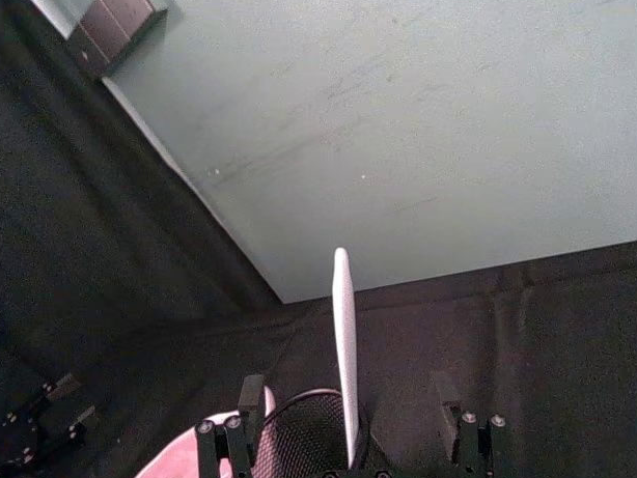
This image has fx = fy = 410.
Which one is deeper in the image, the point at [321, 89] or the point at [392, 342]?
The point at [321, 89].
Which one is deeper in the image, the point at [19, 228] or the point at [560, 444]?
The point at [19, 228].
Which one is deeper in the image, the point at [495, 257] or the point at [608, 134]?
The point at [495, 257].
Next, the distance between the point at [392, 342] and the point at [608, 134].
0.457 m.
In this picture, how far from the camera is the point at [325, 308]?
0.538 m.
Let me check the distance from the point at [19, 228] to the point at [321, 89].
0.662 m.
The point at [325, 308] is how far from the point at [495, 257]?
0.413 m.
